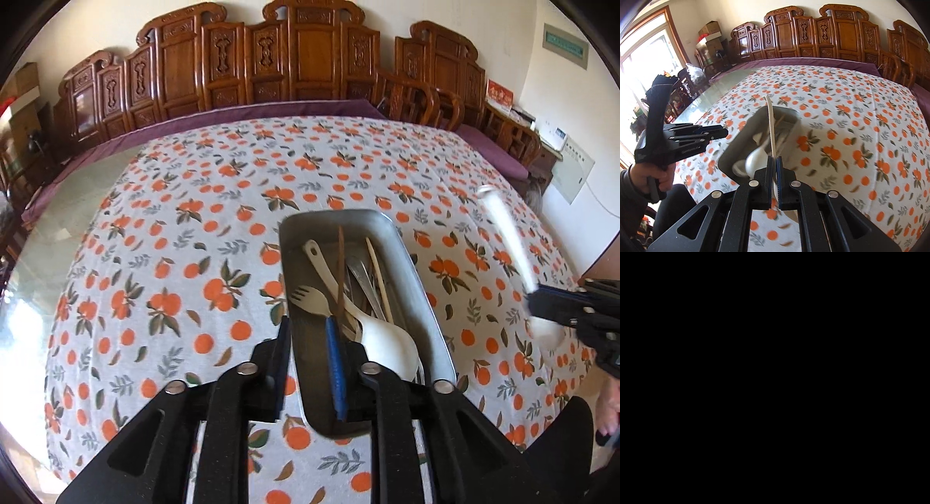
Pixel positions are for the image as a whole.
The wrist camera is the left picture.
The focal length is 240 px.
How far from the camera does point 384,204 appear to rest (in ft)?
1.132

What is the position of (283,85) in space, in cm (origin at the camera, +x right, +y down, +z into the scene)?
(-13.0, -90.6, 96.0)

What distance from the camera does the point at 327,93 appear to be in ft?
3.312

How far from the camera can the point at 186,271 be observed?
0.260 m

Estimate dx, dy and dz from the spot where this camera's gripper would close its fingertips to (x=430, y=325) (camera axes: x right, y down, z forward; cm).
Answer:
(10.5, 1.9, 5.2)

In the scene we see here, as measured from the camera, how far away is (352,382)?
7.5cm

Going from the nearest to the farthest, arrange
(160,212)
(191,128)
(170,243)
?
(170,243) < (160,212) < (191,128)

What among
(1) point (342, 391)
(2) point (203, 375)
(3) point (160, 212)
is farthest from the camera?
(3) point (160, 212)

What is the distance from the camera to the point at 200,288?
248 millimetres

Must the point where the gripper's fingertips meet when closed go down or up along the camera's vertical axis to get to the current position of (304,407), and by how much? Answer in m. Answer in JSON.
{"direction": "down", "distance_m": 0.060}

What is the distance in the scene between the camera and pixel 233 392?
0.214 feet

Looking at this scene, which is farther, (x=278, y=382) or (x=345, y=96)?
(x=345, y=96)

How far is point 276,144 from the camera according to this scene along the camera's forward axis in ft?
1.490

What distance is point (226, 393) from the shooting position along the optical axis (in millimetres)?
64

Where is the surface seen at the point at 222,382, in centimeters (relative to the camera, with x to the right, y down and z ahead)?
(-2.9, 4.0, 7.0)

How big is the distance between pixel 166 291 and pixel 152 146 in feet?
1.635

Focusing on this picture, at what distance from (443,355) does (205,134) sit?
0.650 metres

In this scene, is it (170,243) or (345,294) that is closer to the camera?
(345,294)

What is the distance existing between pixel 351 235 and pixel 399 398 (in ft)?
0.763

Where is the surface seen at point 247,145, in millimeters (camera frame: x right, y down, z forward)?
(-134, -252, 451)

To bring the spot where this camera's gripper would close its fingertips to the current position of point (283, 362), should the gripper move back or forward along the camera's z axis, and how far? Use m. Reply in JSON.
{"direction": "back", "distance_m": 0.042}

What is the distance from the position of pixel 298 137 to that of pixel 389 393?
526 millimetres

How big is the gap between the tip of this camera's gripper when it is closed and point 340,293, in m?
0.106

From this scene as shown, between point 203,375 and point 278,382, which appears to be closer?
point 278,382

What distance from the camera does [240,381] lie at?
0.071 metres

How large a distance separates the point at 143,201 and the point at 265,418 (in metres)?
0.427

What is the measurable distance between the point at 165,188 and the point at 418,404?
0.460 m
